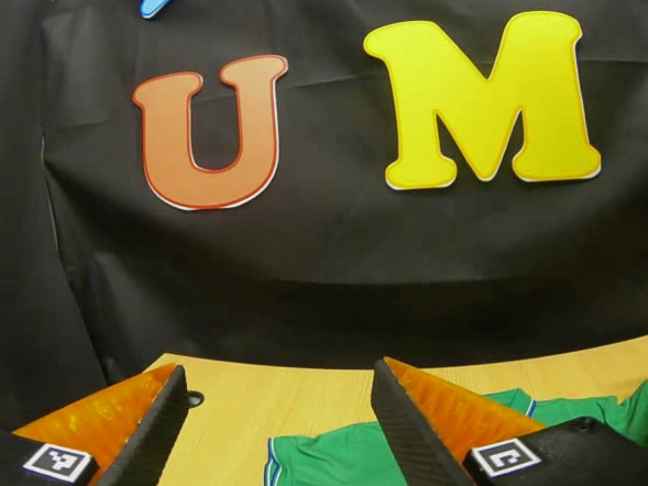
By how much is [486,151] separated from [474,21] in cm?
25.3

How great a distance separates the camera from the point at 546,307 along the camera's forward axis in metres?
0.58

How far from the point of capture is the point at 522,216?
0.55m

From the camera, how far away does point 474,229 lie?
570mm

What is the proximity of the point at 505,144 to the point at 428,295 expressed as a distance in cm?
32.0

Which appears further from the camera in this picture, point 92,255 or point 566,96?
point 92,255

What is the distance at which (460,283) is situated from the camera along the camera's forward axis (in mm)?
597

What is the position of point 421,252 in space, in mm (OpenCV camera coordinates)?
(166, 20, 582)

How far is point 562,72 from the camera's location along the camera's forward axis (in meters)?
0.44

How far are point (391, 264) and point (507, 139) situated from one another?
310 mm

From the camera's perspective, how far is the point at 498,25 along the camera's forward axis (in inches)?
17.18

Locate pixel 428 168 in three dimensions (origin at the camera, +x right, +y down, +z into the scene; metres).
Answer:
(0.169, -0.129, 0.532)

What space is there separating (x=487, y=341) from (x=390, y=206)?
1.238 feet

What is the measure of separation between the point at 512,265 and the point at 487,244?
6.9cm

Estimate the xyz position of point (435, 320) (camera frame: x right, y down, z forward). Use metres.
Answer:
(0.208, 0.165, 0.621)

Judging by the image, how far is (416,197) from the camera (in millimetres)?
561

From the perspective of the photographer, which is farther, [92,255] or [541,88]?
[92,255]

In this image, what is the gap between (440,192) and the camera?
1.826 feet

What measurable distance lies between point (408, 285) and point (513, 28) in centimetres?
54.2

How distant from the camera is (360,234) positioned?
0.58 meters
